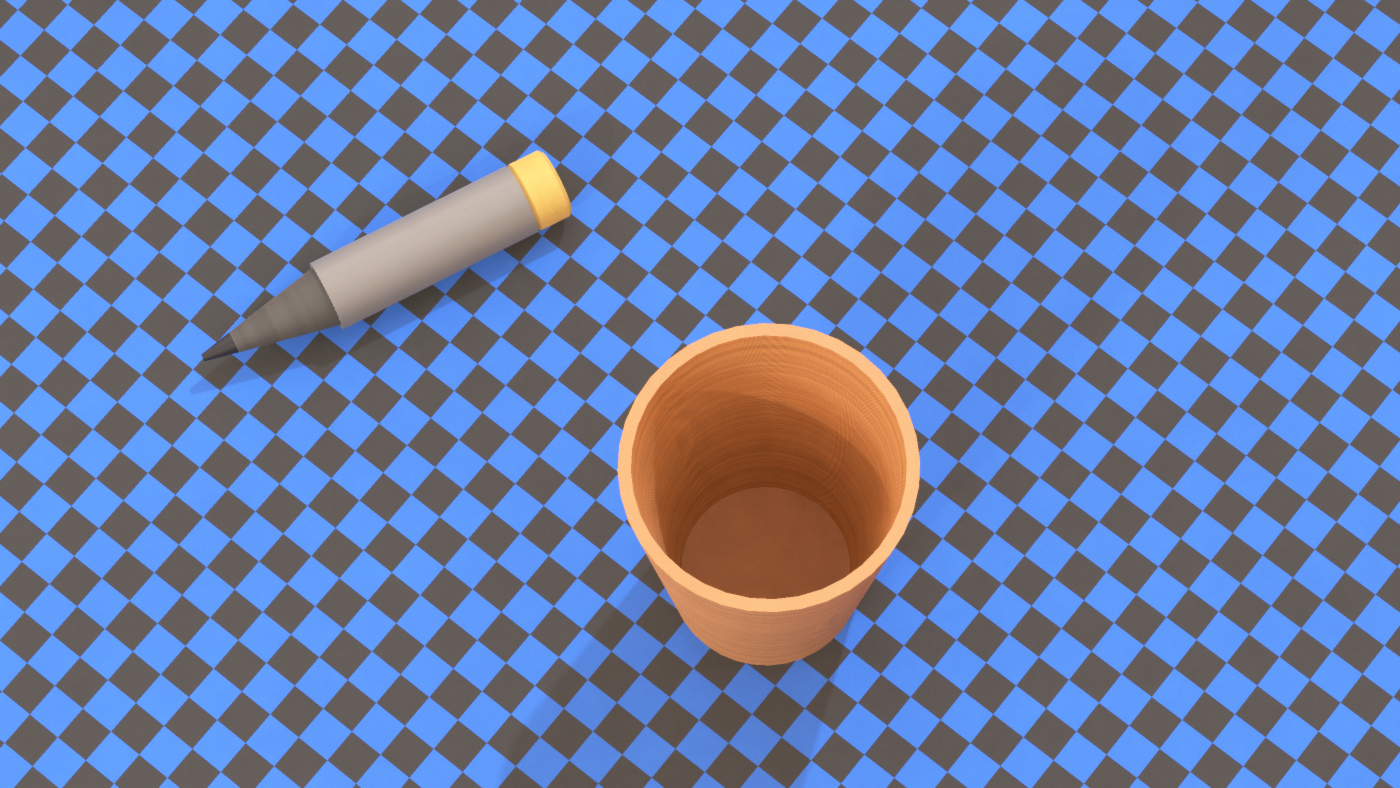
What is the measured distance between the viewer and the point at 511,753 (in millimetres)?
899

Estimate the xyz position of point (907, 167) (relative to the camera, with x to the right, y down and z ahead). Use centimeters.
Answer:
(5.4, -5.9, 94.7)

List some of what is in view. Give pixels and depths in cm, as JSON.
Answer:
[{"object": "cup", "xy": [768, 485], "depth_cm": 91.5}]

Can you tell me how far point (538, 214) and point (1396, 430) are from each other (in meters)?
0.224

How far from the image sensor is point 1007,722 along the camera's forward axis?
2.955 ft

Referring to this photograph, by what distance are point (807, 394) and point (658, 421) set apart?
0.128ft

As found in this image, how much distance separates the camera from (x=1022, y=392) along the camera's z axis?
927 millimetres

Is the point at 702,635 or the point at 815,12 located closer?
the point at 702,635

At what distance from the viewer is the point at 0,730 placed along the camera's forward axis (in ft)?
2.960

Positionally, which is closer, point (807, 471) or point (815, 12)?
point (807, 471)

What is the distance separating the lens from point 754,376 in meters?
0.857

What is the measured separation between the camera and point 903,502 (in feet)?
2.707

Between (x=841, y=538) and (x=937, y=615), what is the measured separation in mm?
31

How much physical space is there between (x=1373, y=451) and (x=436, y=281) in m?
0.241

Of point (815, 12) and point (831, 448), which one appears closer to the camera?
point (831, 448)

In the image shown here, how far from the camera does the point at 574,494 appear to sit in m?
0.920

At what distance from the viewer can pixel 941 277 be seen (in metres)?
0.937

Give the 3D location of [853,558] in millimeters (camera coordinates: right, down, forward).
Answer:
(38, 41, 904)
